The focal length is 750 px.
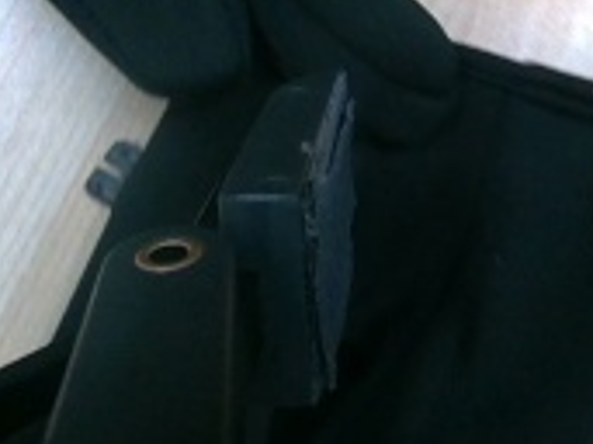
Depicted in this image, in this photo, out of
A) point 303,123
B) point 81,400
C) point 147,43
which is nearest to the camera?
point 81,400

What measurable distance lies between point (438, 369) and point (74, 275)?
6.7 cm

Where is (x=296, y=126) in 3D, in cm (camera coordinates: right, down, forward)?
(0.0, -1.2, 9.2)

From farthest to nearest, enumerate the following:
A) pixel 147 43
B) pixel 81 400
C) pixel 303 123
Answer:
pixel 147 43, pixel 303 123, pixel 81 400

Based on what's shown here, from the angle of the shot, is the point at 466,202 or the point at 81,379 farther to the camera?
the point at 466,202

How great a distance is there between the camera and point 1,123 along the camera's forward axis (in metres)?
0.142

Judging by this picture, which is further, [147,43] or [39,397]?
[147,43]

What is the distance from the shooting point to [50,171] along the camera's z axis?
0.142 metres

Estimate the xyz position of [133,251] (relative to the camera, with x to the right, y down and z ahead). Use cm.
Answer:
(-1.6, 0.3, 8.0)

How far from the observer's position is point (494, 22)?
147 mm

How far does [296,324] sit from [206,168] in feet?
0.178

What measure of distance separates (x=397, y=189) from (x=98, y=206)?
2.12 inches

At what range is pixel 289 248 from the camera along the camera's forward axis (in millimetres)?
80

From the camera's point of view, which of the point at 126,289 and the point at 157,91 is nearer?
the point at 126,289

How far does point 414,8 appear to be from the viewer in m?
0.141

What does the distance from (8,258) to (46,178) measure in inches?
0.59

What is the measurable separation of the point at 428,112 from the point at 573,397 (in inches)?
2.44

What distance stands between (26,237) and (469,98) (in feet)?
0.279

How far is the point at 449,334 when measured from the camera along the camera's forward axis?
14.2 centimetres

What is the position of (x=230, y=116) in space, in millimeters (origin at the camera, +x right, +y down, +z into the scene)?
(-11, -19, 134)

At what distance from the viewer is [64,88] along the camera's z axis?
0.143 metres

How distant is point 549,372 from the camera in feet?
0.465

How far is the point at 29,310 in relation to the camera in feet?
0.462
